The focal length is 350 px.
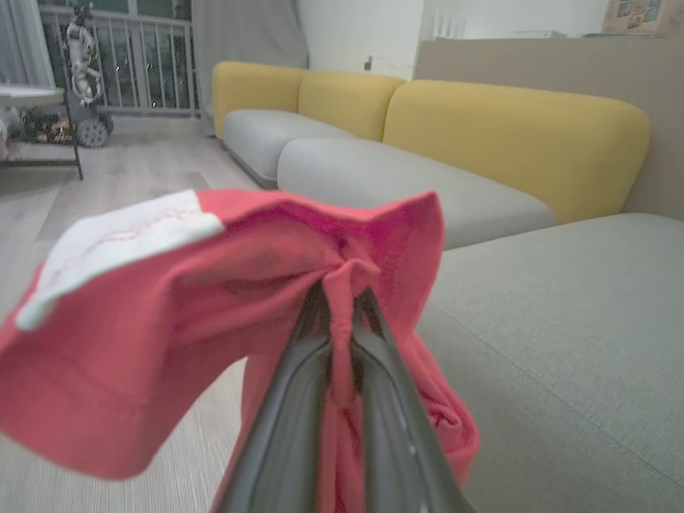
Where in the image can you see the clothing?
(217, 285)

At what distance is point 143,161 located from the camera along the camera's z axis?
234.2 centimetres

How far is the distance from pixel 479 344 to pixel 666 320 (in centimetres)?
30.8

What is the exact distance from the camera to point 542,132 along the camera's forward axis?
1148 millimetres

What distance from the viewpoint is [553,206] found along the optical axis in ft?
3.74

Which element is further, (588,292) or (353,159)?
(353,159)

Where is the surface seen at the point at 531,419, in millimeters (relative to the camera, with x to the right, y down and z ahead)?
(226, 194, 410)

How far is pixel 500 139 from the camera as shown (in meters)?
1.29

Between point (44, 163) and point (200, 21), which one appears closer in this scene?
point (44, 163)

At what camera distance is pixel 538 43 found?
4.497 ft

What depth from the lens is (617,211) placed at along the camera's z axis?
3.771 ft

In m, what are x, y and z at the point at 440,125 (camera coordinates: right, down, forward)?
(0.446, -0.599, 1.549)

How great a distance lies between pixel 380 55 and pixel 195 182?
1.48 meters

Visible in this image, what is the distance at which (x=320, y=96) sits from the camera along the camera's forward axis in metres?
2.45

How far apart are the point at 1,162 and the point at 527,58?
2.65 m

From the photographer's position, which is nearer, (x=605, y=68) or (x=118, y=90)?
(x=605, y=68)

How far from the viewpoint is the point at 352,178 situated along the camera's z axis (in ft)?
3.96

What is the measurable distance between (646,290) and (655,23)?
1.19 metres
